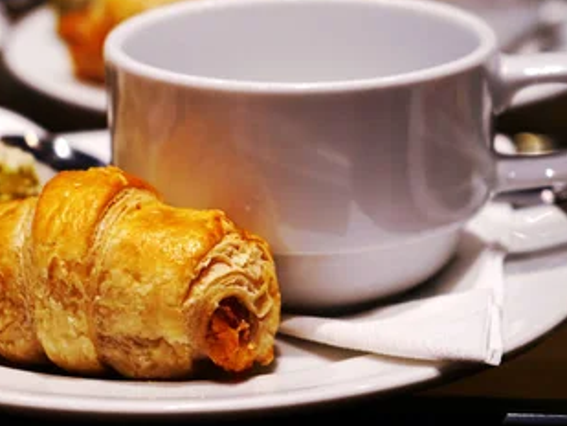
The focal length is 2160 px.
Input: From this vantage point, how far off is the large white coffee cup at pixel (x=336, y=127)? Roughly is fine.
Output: Looks like 0.48 m.
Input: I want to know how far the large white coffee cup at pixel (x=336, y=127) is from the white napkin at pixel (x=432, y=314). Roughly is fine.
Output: I get 0.05 m.
